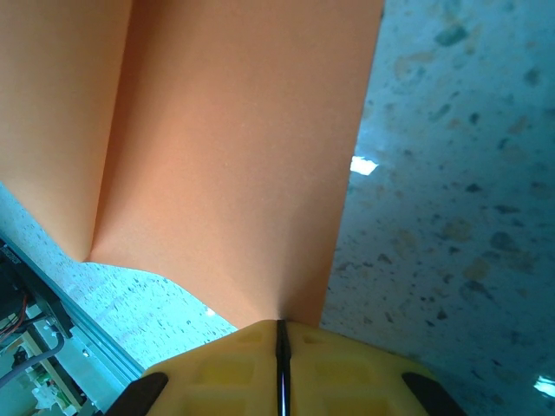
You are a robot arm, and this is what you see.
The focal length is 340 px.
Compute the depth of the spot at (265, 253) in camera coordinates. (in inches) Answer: ~3 inches
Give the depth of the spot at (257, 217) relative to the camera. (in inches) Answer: ~3 inches
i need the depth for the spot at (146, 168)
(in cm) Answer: ~10 centimetres
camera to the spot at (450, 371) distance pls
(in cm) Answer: ~6 centimetres
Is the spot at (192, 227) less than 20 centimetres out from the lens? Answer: Yes
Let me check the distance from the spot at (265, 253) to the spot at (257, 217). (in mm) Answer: ~10 millimetres
